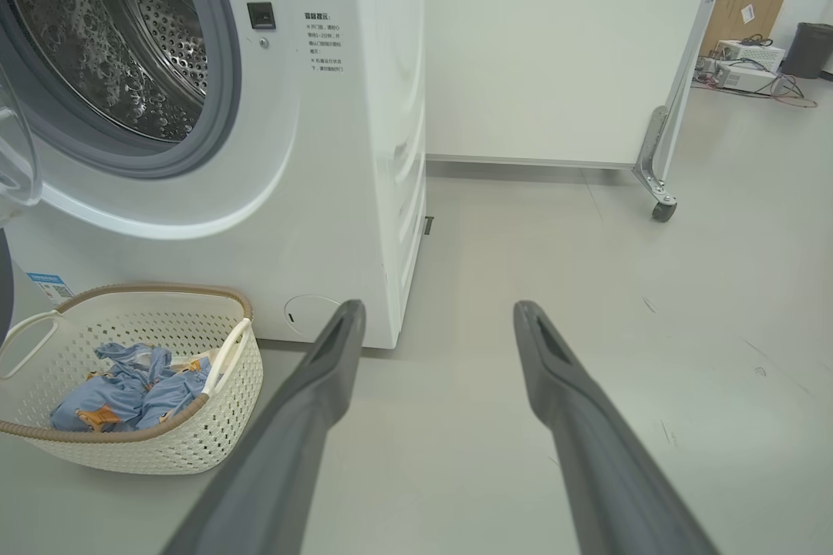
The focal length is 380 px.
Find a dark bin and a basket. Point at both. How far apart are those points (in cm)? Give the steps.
Dark bin: pixel (816, 39), depth ≈ 201.7 cm
Basket: pixel (189, 318), depth ≈ 55.2 cm
Gap across the image ≈ 297.3 cm
Depth gap = 201.7 - 55.2 = 146.5 cm
Distance = √(gap across the image² + depth gap²) = √(297.3² + 146.5²) = 331.4 cm
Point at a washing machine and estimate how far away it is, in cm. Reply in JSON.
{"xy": [224, 112], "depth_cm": 39.0}
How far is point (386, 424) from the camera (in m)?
0.53
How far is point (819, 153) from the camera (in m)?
1.25
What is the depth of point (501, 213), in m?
0.94
